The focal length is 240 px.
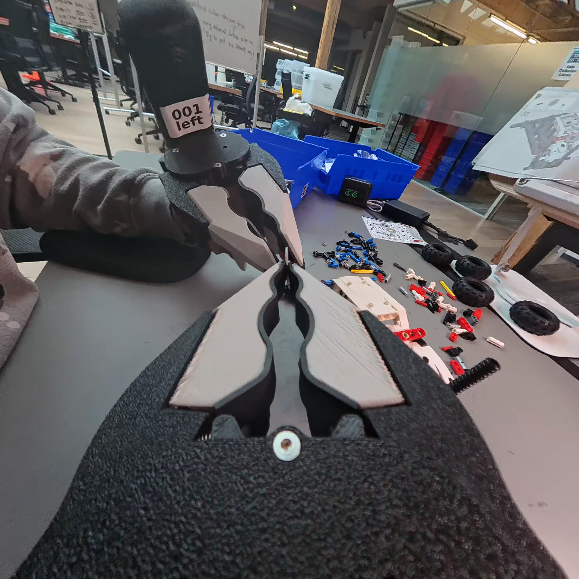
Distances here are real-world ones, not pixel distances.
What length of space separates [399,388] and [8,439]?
23.6cm

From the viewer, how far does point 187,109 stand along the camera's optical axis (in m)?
0.190

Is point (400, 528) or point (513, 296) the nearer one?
point (400, 528)

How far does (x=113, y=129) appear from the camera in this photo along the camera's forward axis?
315.5cm

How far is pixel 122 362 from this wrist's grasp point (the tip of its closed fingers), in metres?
0.170

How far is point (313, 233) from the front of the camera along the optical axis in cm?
46.7

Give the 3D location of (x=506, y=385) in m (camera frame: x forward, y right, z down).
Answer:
(0.267, 0.239, 0.106)

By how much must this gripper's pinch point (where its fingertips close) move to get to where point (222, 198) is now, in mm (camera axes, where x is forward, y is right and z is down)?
(29, -50, -54)

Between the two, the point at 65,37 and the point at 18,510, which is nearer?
the point at 18,510

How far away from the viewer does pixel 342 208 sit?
0.604 m

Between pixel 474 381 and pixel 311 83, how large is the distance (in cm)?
490.4

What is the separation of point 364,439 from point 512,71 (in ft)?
16.602

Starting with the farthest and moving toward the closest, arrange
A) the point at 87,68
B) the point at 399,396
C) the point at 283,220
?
1. the point at 87,68
2. the point at 283,220
3. the point at 399,396

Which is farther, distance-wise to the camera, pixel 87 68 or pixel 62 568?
pixel 87 68

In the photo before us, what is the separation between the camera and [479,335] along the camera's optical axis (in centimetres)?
32.5

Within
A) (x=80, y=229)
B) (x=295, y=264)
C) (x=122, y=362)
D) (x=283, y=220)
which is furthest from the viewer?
(x=80, y=229)

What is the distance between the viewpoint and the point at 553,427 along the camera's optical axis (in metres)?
0.238

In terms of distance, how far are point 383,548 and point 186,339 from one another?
0.071 meters

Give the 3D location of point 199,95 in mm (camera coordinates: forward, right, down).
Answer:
(185, -69, -148)

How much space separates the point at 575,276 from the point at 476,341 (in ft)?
11.188

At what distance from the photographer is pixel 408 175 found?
70.4cm

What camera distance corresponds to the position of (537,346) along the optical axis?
1.063 feet

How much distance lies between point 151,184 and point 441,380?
334 mm

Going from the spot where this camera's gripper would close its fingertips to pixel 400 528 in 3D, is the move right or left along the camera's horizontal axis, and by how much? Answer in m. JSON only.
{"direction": "right", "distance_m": 0.019}

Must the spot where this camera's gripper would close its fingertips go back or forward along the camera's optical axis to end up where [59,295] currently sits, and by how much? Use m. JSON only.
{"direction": "forward", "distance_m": 0.093}

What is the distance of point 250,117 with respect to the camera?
396.6 cm

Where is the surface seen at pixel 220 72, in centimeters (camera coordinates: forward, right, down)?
(231.2, -65.9, -206.2)
